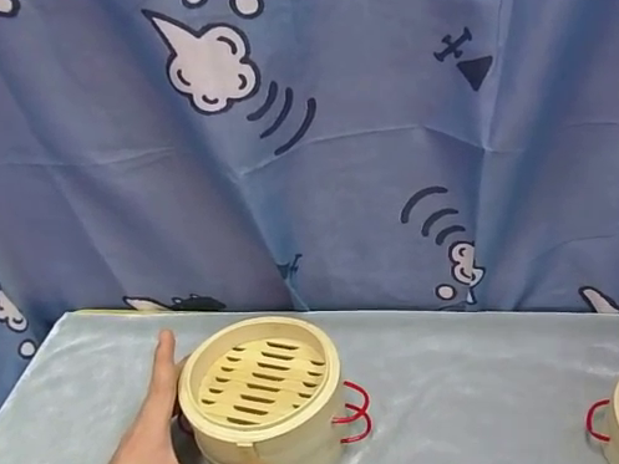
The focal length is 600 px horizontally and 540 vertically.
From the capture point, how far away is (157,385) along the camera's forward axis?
0.50m

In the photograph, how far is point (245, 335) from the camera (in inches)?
22.28

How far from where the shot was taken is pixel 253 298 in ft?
2.27

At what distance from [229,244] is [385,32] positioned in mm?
285

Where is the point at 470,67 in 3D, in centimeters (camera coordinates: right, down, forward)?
(13.1, -15.0, 47.0)

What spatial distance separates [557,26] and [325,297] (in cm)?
40.4

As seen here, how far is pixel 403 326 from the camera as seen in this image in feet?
2.13

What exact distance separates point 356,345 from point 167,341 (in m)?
0.22

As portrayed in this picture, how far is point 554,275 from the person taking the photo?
617mm

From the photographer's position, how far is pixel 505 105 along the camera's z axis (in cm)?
46.7

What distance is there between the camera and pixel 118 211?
63.1cm

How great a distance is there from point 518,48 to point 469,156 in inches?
5.50

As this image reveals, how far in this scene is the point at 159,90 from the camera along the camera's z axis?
504mm

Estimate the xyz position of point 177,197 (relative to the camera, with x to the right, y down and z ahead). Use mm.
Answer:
(-126, -37, 599)

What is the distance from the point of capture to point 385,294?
2.233 feet

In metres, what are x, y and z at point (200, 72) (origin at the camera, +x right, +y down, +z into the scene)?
(-0.083, -0.137, 0.470)
